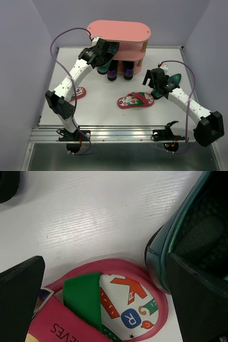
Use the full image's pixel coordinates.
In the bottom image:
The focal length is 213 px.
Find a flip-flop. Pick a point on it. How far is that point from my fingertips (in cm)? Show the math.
Where the fingertips would meet: pixel (104, 259), depth ≈ 14.9 cm
Flip-flop: pixel (99, 316), depth ≈ 22.6 cm
Ahead = object depth − fingertip depth = 22.6 − 14.9 = 7.7 cm
Right of the fingertips ≈ -0.8 cm
Down from the fingertips ≈ 7.0 cm
Straight-line distance = √(ahead² + right² + down²) = √(7.7² + (-0.8)² + 7.0²) = 10.4 cm
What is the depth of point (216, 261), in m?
0.218
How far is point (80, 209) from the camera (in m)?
0.283
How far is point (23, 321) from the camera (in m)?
0.114
